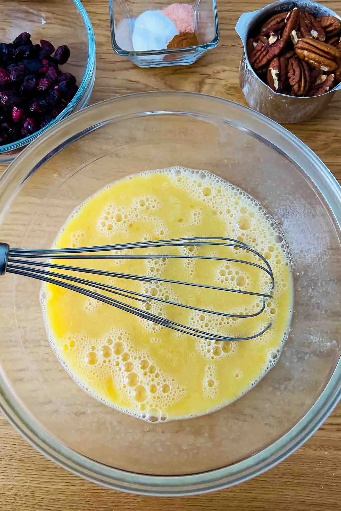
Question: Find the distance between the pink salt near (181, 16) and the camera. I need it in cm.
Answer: 48.0 centimetres.

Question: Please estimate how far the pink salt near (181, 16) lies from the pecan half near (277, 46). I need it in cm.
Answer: 7.9 centimetres.

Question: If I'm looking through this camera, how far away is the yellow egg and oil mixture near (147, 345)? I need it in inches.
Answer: 18.0 inches.

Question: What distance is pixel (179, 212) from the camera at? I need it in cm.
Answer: 47.7 centimetres.

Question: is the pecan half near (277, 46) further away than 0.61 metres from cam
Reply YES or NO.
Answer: NO.

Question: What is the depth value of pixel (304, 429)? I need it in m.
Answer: 0.420 metres.

